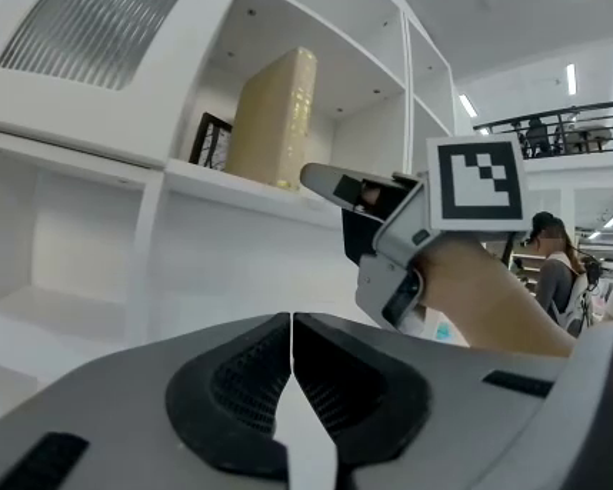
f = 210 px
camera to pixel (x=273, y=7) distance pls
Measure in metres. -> 0.221 metres or so.
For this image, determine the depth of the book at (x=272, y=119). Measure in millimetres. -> It's about 279 millimetres away.
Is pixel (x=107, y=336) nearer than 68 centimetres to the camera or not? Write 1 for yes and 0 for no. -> 1
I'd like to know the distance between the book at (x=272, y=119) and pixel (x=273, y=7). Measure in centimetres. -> The distance is about 20.6 centimetres.
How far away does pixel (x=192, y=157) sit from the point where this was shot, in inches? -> Pixel (x=192, y=157) sits about 13.9 inches away.
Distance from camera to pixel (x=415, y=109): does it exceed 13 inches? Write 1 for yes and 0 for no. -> 1
